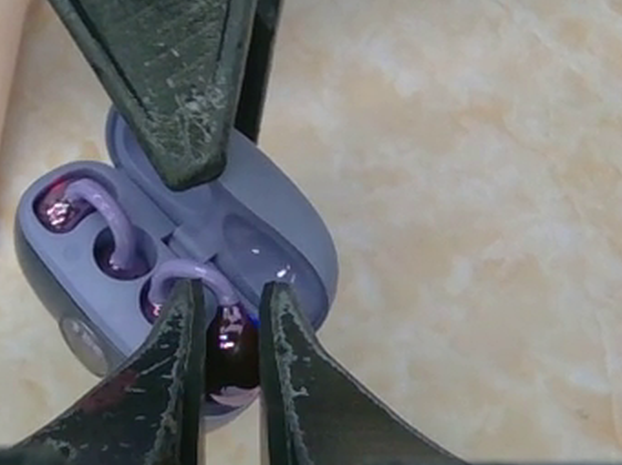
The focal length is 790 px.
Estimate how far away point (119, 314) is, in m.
0.153
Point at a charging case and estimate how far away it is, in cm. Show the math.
Pixel: (290, 236)
Opposite edges: (20, 261), (305, 198)
Apparent span = √((305 - 20)² + (261 - 198)²) = 292 px
Real span ≈ 6.0 cm
Distance = focal length · real span / apparent span = 790 · 6.0 / 292 = 16.2 cm
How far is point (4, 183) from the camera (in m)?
0.426
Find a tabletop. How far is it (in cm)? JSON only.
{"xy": [582, 172], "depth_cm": 49.3}
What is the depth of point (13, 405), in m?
0.376
